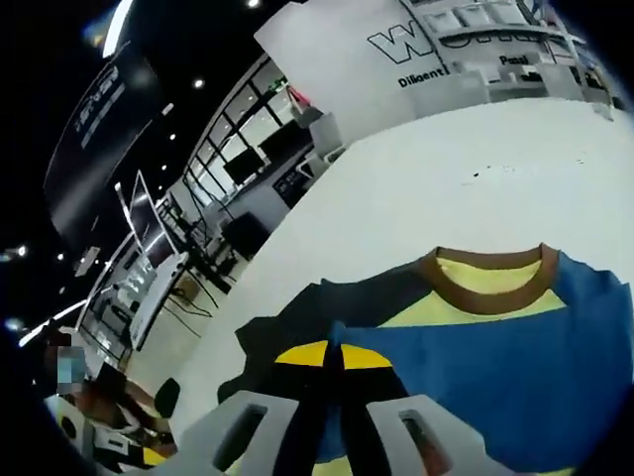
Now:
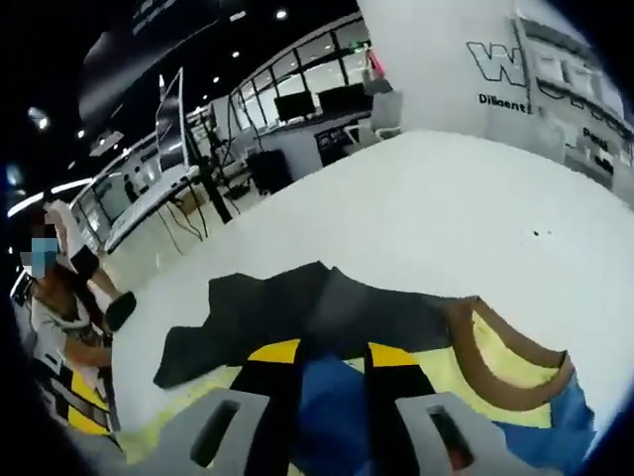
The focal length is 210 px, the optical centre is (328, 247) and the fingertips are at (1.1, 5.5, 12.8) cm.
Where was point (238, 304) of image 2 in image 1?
[266, 339]
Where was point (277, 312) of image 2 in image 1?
[296, 331]
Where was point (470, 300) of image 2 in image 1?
[432, 253]
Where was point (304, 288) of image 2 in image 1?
[309, 305]
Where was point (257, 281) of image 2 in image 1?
[272, 317]
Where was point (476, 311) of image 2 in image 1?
[441, 257]
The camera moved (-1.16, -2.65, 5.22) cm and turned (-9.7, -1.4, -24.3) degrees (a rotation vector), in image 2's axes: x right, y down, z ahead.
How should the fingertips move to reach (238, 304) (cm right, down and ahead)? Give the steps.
Match in image 1: (266, 339)
Lens distortion: small
With the camera's turn undone = (266, 339) rotated by (9.7, 1.4, 24.3) degrees = (251, 270)
Parallax in y = 270 − 304 = -34 px
Pixels from centre = 270 − 247 = 23 px
Depth = (focal length × move down − pixels from centre × move ahead) ÷ parallax = (210 × (-2.65) − 23 × 5.22) ÷ (-34) = (-556.5 − 120.06) ÷ (-34) = -676.56 ÷ (-34) = 19.9 cm
Right of the camera ≈ -9.4 cm
Down from the camera ≈ 6.0 cm
Offset = (right, down, depth) − fingertips = (-9.4, 6.0, 19.9) − (1.1, 5.5, 12.8) = (-10.5, 0.5, 7.1) cm
Between the fingers? no
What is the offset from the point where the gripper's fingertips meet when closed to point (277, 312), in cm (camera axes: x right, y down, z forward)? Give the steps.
Match in image 1: (296, 331)
Lens distortion: small
With the camera's turn undone = (296, 331) rotated by (9.7, 1.4, 24.3) degrees = (279, 275)
Parallax in y = 275 − 312 = -37 px
Pixels from centre = 275 − 247 = 28 px
Depth = (focal length × move down − pixels from centre × move ahead) ÷ parallax = (210 × (-2.65) − 28 × 5.22) ÷ (-37) = (-556.5 − 146.16) ÷ (-37) = -702.66 ÷ (-37) = 19.0 cm
Right of the camera ≈ -4.8 cm
Down from the camera ≈ 6.3 cm
Offset = (right, down, depth) − fingertips = (-4.8, 6.3, 19.0) − (1.1, 5.5, 12.8) = (-5.9, 0.8, 6.2) cm
Between the fingers? no
